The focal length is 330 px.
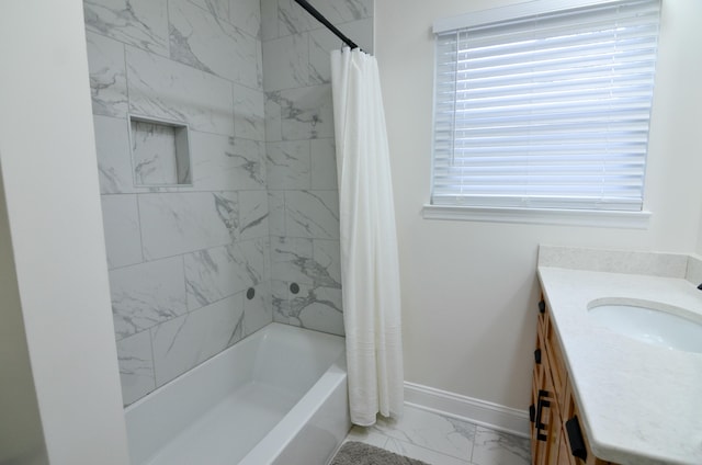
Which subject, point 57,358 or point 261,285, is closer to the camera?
point 57,358

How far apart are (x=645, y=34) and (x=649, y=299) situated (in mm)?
1065

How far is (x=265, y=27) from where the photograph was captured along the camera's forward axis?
2.06 metres

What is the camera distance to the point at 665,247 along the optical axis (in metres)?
1.40

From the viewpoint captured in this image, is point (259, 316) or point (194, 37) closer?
point (194, 37)

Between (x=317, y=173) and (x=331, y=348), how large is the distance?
3.50ft

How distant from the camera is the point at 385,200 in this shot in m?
1.68

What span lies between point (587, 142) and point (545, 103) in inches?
9.9

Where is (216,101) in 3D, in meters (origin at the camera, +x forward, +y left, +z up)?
(1.81, 0.74, 0.72)

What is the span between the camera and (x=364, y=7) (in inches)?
69.9

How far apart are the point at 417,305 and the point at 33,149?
1.72 meters

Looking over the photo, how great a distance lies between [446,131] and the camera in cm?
172

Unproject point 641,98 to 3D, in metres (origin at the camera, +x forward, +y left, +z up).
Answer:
(1.37, -1.20, 0.56)

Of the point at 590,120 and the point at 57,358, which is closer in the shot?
the point at 57,358

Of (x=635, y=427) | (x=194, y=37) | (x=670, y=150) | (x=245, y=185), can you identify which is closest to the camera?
(x=635, y=427)

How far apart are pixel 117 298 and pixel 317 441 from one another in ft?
3.50

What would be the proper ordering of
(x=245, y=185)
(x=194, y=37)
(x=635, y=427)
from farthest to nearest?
(x=245, y=185) → (x=194, y=37) → (x=635, y=427)

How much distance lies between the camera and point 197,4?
1.67 metres

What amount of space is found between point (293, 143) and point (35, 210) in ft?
5.28

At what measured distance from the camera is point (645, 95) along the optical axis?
4.47ft

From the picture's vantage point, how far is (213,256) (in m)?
1.84

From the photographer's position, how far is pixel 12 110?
0.52m

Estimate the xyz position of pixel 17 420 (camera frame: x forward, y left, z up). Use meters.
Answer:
(0.63, 0.63, -0.36)
